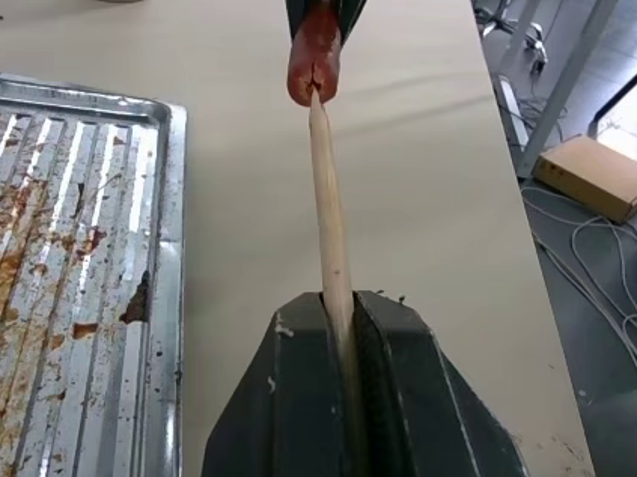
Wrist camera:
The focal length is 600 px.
Q1. Depth-wise, which is further back, the surface at column 220, row 318 or the surface at column 74, row 384?
A1. The surface at column 220, row 318.

Q2. Find which of the surface at column 113, row 227 and the wooden skewer located at column 329, row 199 lies farther from the camera.
A2. The surface at column 113, row 227.

Q3. Camera distance of the surface at column 74, row 2? Spell it out.
A3. Thirty-six centimetres.

Q4. The surface at column 390, row 312 is how far from the camera? Spell it out.
A4. Nine centimetres.

Q5. ok so the surface at column 101, row 181 and the surface at column 470, row 401, which one is further away from the camera in this shot
A5. The surface at column 101, row 181.

Q6. For the log: distance between the surface at column 220, row 318 and the wooden skewer located at column 329, row 199? Spell it out.
A6. Six centimetres.

